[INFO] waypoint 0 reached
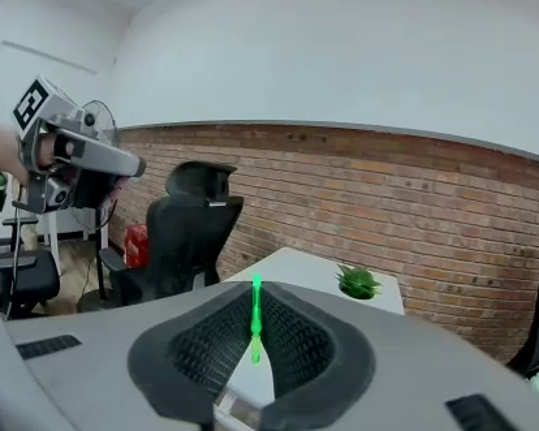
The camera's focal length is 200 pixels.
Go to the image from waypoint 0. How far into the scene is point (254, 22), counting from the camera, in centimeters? 90.6 cm.
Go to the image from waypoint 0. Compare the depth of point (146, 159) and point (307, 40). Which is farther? Point (146, 159).
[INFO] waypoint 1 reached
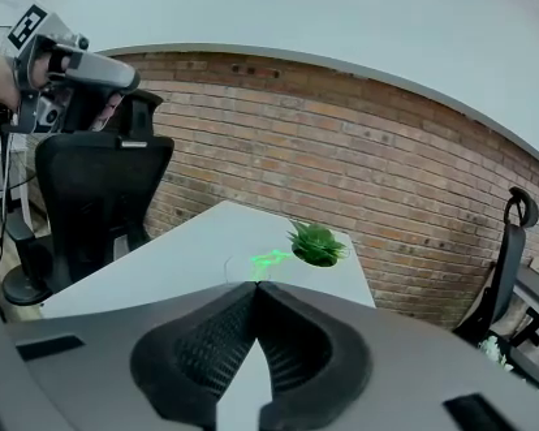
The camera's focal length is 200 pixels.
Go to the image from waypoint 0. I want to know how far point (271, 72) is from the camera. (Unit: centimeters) 92.4 cm.
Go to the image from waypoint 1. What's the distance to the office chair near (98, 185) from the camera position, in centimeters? 48.3 cm.
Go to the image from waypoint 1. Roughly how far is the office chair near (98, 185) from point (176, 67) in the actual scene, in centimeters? 73.3 cm.
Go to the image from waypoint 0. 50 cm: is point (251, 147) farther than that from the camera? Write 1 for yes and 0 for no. 1
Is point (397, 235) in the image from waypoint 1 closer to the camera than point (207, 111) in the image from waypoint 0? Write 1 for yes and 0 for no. 1
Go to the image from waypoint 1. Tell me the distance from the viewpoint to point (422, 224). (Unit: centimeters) 86.7 cm.
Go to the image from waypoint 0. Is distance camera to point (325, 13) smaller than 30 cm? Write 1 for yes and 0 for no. 0
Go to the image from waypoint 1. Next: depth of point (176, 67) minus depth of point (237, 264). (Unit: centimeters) 24.6 cm.
